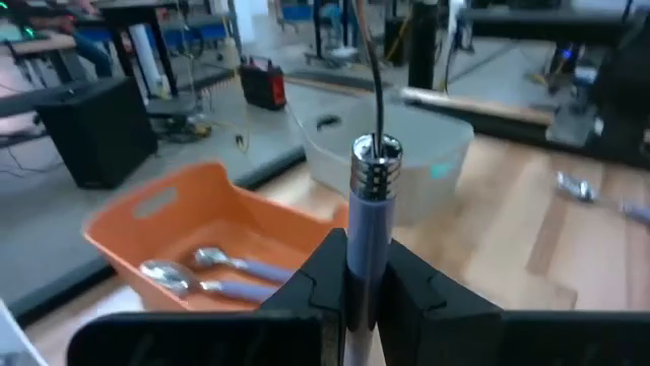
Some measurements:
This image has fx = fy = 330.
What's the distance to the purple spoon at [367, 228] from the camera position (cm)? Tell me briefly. The purple spoon at [367, 228] has a depth from the camera of 7.1 centimetres.
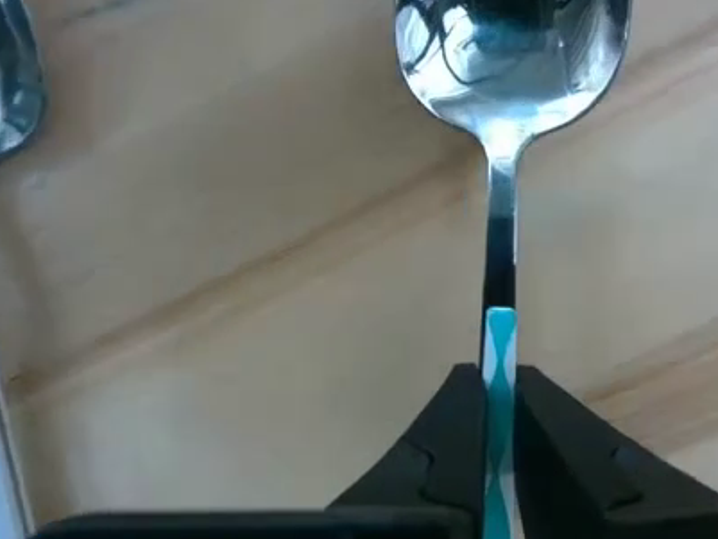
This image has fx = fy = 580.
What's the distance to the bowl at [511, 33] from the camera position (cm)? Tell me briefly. The bowl at [511, 33] has a depth from the camera of 9.2 centimetres.
